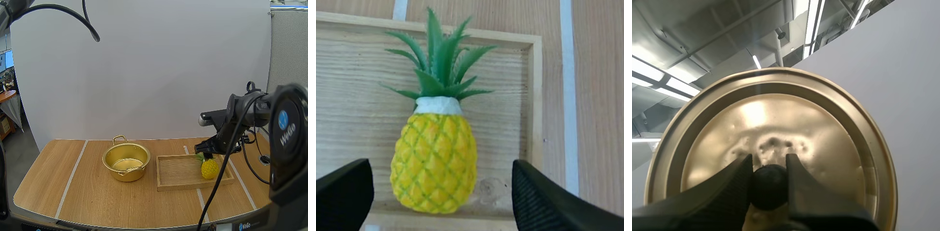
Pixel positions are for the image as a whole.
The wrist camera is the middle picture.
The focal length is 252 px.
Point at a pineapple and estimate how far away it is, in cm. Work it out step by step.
Pixel: (434, 161)
Edges: (428, 212), (442, 30)
Apparent size = sqrt((442 - 428)^2 + (212 - 30)^2) = 183 px
True size ≈ 11.7 cm
Depth = focal length * true size / apparent size = 252 * 11.7 / 183 = 16.1 cm
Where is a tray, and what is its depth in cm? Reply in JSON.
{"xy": [320, 100], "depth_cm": 20.4}
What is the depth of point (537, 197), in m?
0.084
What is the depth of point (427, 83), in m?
0.153
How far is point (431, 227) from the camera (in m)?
0.178
